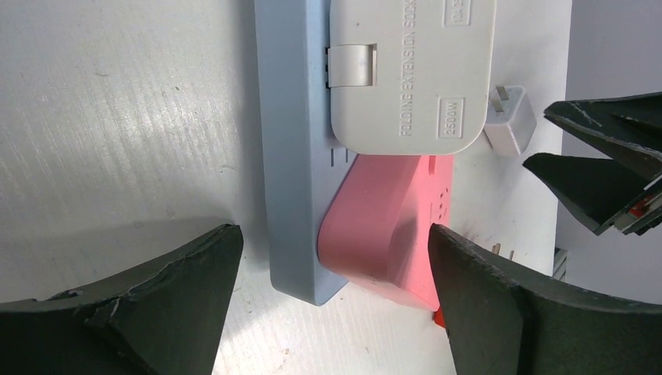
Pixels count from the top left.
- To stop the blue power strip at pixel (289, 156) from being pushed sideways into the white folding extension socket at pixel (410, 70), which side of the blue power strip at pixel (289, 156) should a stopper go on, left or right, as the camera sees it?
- Right.
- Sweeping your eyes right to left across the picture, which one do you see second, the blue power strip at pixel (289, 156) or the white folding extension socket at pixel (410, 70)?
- The blue power strip.
